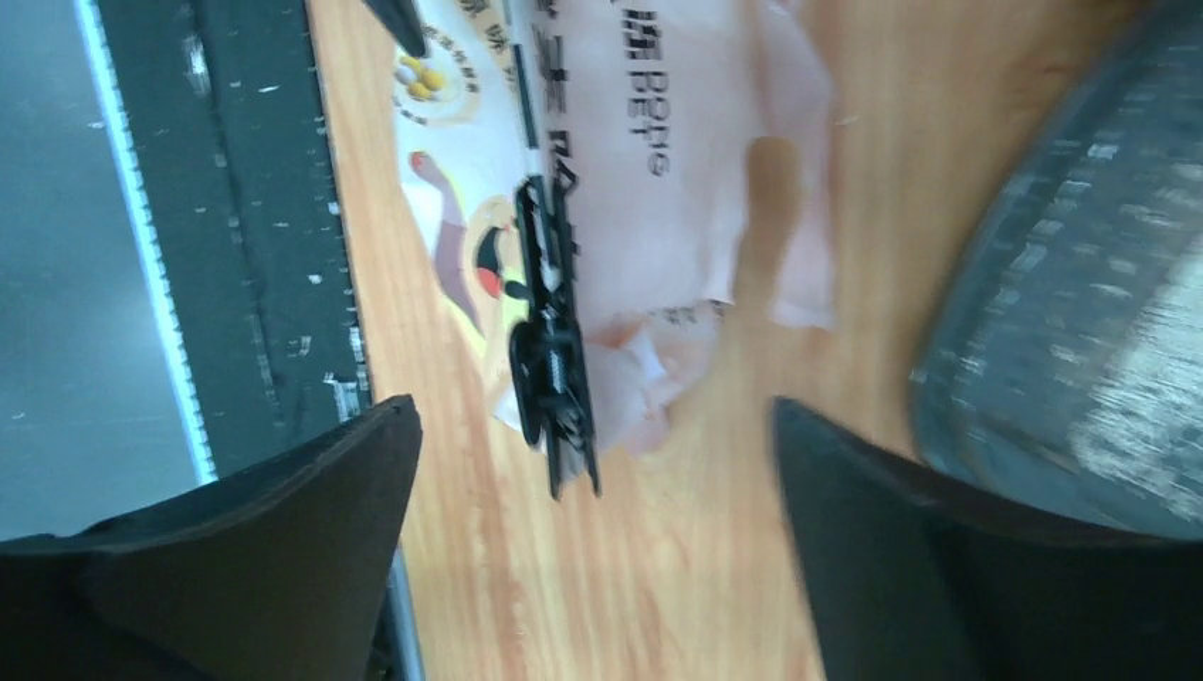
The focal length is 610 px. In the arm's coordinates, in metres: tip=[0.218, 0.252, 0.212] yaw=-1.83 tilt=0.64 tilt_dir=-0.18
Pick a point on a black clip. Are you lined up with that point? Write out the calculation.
Black clip: at (545, 336)
Going straight down, the gripper lands at: (582, 376)
Gap right in the picture ~ -0.010 m
Gap up in the picture ~ 0.012 m
Picture right, in the arm's axes = (cos(yaw), sin(yaw)) = (cos(-1.83), sin(-1.83)) = (-0.256, -0.967)
Picture up, in the arm's axes = (-sin(yaw), cos(yaw)) = (0.967, -0.256)
Move = gap right * picture right + gap up * picture up = -0.010 * (-0.256, -0.967) + 0.012 * (0.967, -0.256) = (0.014, 0.007) m
Goal = tip + move = (0.218, 0.252) + (0.014, 0.007) = (0.232, 0.259) m
Distance to move = sqrt(0.014**2 + 0.007**2) = 0.016 m
Lined up (within 0.02 m)? 0.016 < 0.02, so yes
